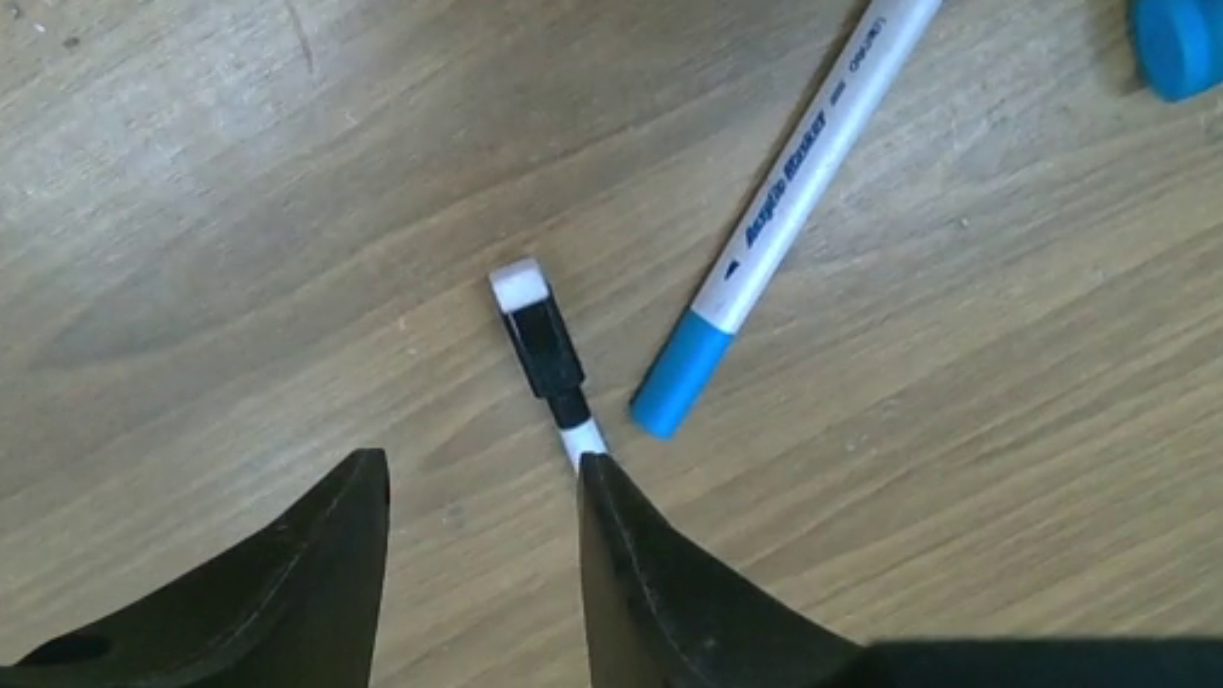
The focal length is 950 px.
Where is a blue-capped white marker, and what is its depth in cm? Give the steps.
Location: (795, 199)
Opposite edges: (766, 174), (815, 204)
Apparent size = √((815 - 766)² + (204 - 174)²) = 57 px
Real size ≈ 1.3 cm
Depth = focal length × real size / apparent size = 950 × 1.3 / 57 = 21.7 cm
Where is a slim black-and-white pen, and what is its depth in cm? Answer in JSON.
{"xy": [538, 340], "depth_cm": 21.9}
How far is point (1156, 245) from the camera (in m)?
0.232
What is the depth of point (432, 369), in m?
0.230
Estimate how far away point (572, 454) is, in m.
0.233
